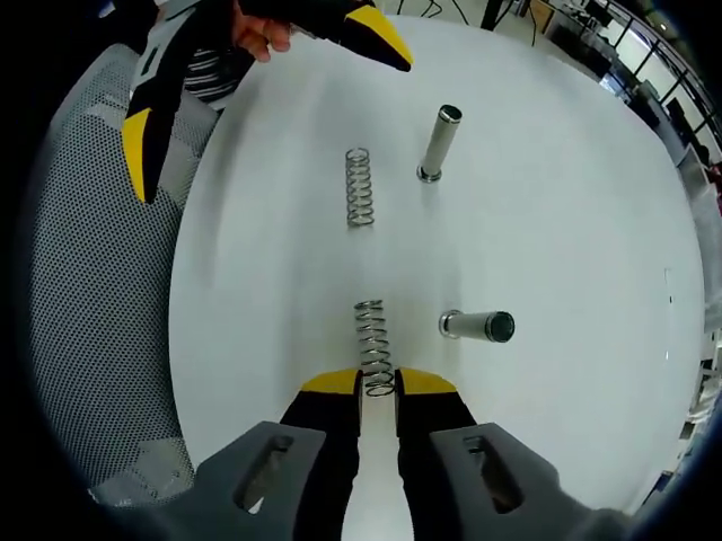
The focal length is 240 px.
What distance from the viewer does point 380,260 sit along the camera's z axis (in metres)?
0.14

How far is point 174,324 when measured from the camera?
13.0cm

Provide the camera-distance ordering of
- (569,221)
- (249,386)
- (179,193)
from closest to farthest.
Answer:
1. (249,386)
2. (569,221)
3. (179,193)

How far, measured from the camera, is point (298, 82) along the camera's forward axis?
0.586 feet

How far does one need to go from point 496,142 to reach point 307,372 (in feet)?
0.70

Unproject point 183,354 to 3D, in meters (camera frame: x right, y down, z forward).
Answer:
(-0.134, 0.062, 0.124)

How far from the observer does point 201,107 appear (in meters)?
0.15

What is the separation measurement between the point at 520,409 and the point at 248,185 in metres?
0.24

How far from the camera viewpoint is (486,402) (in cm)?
11.3

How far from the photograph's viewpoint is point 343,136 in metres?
0.16

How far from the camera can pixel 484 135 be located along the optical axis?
0.16 m

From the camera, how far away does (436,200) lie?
0.14m

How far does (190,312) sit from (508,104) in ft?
1.09

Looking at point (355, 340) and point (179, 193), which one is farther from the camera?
point (179, 193)

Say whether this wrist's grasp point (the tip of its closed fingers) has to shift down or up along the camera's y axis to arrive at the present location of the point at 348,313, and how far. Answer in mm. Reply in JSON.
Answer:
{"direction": "up", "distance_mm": 37}

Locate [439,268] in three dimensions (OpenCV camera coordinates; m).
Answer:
(0.040, 0.001, 0.133)

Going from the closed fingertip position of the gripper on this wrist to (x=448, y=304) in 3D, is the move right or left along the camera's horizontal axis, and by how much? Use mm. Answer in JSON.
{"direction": "right", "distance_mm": 40}

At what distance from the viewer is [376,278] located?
132 mm

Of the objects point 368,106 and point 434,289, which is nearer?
point 434,289

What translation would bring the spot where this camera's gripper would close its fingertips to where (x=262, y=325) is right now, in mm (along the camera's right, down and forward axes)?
(-67, -28, 2)

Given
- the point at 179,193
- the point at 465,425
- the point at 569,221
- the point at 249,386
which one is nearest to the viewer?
the point at 465,425

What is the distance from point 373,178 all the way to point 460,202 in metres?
0.06

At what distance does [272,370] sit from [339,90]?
0.746ft

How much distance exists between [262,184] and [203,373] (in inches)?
5.46

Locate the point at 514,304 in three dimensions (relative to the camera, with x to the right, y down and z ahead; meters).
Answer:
(0.089, 0.023, 0.127)

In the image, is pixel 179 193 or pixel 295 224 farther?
pixel 179 193

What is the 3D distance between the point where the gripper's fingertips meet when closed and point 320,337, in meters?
0.04
